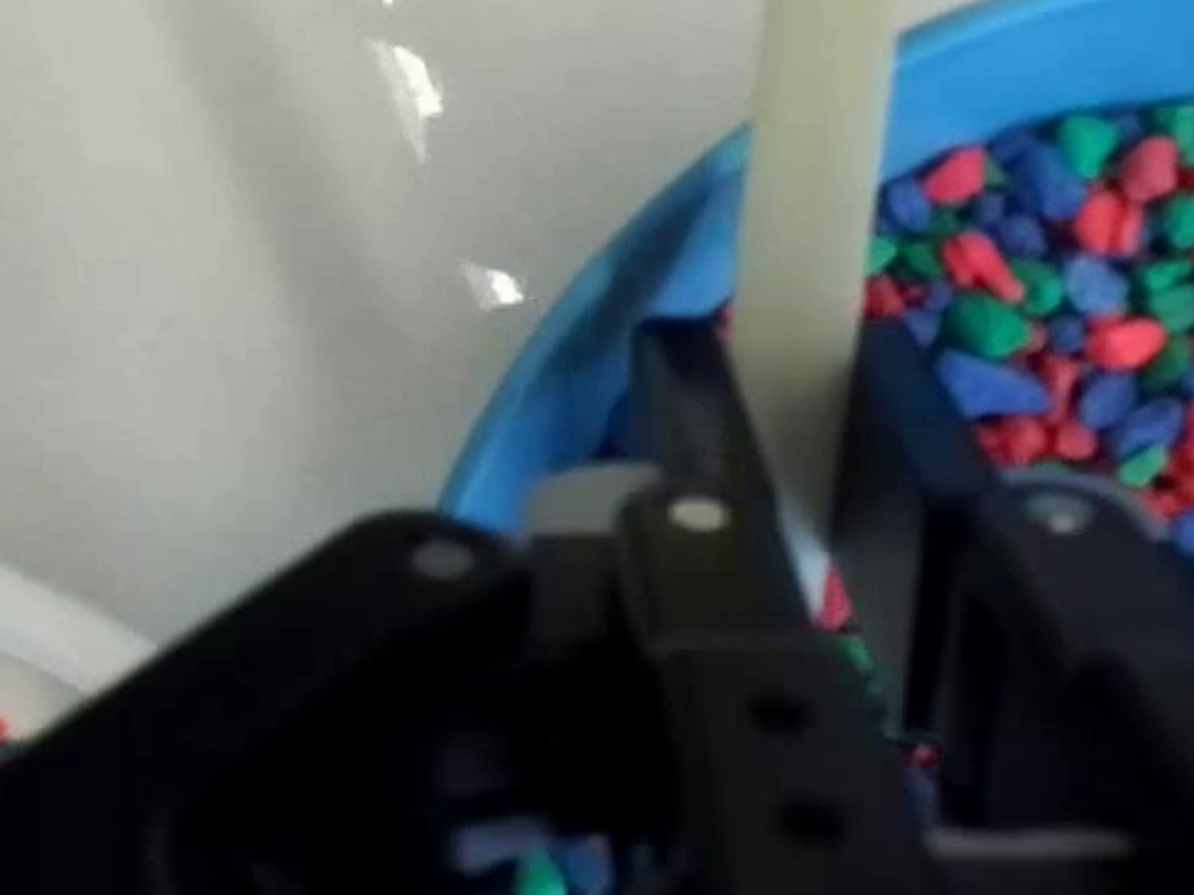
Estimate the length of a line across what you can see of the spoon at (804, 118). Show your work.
Physical size ≈ 1.1 cm
Endpoints: (752, 112), (886, 128)
Size in pixels = √((886 − 752)² + (128 − 112)²) = 135 px
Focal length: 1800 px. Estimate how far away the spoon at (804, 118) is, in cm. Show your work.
Depth = focal length × physical size ÷ size in pixels = 1800 × 1.1 ÷ 135 = 14.7 cm
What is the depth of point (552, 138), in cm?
23.7
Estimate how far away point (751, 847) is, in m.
0.09
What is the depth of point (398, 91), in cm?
23.8
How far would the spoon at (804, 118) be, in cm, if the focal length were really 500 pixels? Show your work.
Depth = focal length × physical size ÷ size in pixels = 500 × 1.1 ÷ 135 = 4.1 cm
